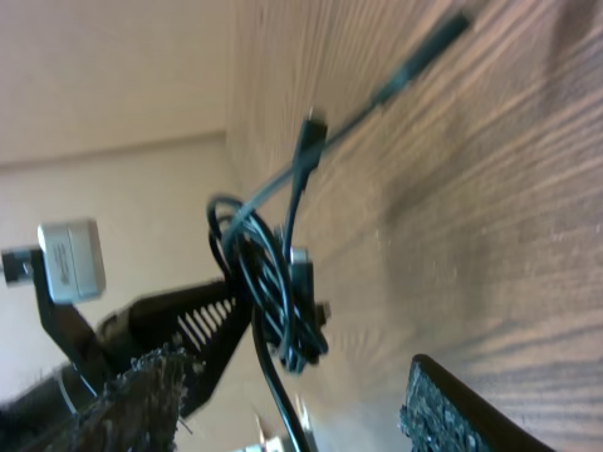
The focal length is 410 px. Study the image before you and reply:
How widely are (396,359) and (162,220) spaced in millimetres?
802

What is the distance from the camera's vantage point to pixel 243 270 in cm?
24.1

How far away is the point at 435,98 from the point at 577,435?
0.179 metres

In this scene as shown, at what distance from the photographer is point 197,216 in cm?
105.0

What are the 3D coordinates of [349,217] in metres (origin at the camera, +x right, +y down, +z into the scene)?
(0.045, -0.008, 0.386)

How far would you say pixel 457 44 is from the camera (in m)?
0.197

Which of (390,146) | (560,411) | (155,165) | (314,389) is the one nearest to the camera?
(560,411)

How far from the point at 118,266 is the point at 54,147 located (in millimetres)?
305

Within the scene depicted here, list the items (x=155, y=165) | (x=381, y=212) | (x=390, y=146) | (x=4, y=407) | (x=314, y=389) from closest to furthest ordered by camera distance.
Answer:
(x=4, y=407) < (x=390, y=146) < (x=381, y=212) < (x=314, y=389) < (x=155, y=165)

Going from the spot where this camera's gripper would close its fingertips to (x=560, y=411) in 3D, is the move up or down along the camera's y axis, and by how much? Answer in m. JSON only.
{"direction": "down", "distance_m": 0.054}

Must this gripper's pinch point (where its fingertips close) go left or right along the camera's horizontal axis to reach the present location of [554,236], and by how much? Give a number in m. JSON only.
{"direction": "right", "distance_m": 0.108}

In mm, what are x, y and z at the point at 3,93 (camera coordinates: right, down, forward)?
(-522, -232, 701)

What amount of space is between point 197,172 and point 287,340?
0.918 metres

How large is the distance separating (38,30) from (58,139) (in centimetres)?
32.8

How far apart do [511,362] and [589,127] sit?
13.1 cm

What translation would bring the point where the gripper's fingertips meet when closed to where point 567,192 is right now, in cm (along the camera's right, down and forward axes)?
(10.7, -4.8, 6.7)

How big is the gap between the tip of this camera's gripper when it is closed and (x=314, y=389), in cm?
73.9

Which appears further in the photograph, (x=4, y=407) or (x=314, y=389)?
(x=314, y=389)

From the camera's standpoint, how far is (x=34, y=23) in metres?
0.584

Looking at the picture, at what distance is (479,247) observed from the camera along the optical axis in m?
0.221

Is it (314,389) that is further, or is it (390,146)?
(314,389)

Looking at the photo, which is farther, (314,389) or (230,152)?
(230,152)

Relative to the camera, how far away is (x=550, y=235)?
0.174 m

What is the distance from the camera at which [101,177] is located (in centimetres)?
101.2

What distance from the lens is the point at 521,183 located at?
182 mm

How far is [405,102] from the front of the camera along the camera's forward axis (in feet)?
0.827

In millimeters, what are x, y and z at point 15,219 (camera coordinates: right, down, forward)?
(-670, -16, 942)
